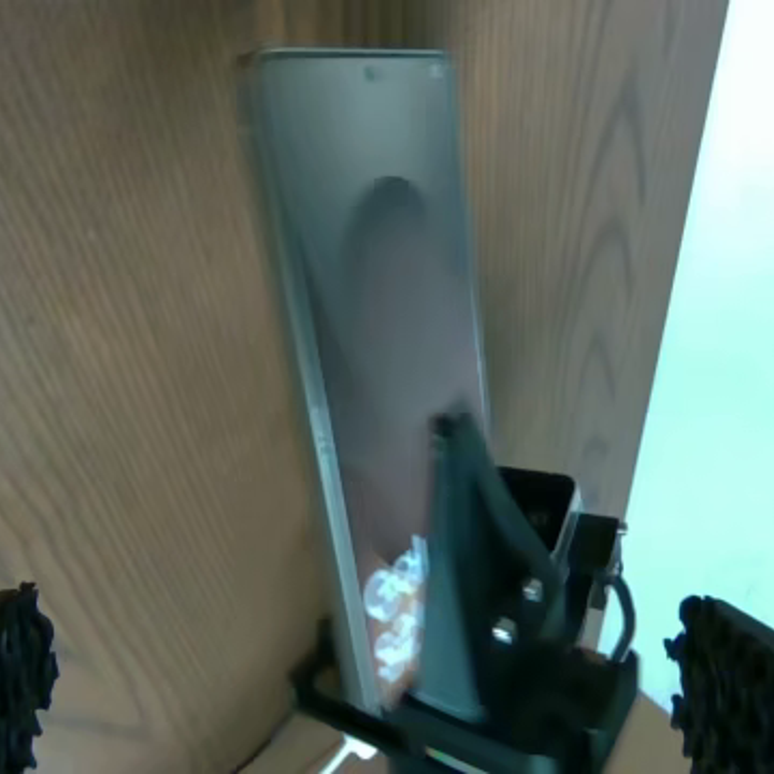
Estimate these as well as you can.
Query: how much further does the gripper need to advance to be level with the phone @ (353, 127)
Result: Still 3.5 inches.
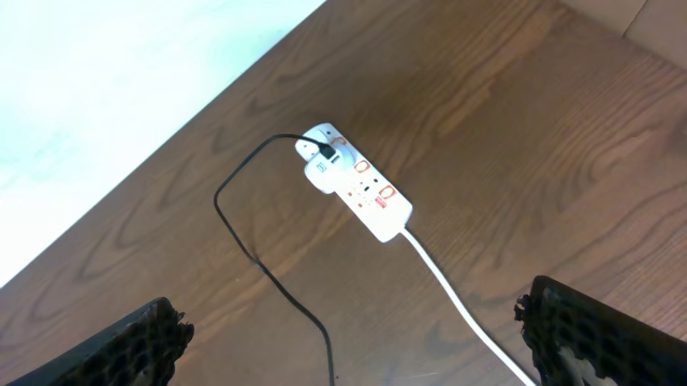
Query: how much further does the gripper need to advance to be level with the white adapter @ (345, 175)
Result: Still 15.1 inches.
